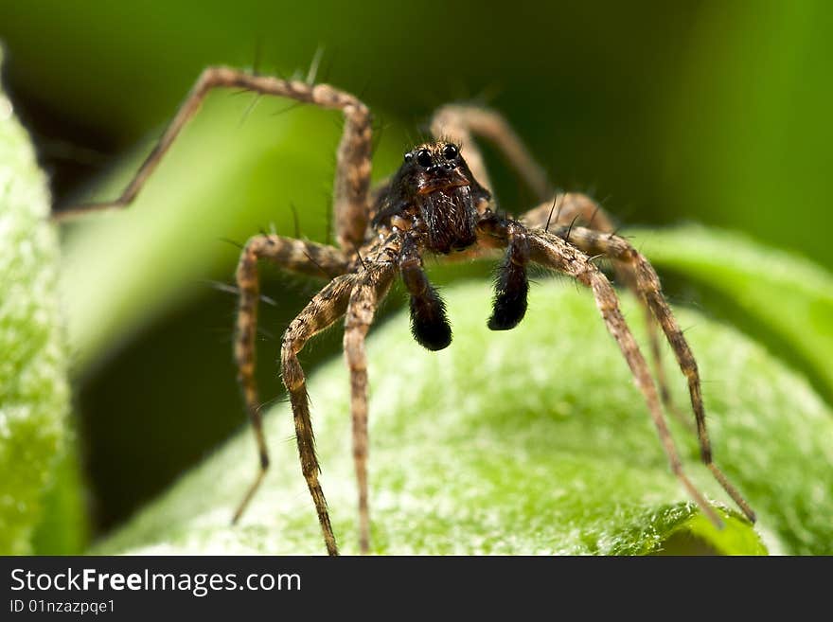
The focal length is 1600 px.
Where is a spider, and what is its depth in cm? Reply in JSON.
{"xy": [416, 232], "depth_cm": 3.2}
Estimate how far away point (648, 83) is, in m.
0.047
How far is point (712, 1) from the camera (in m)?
0.046
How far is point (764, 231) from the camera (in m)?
0.044
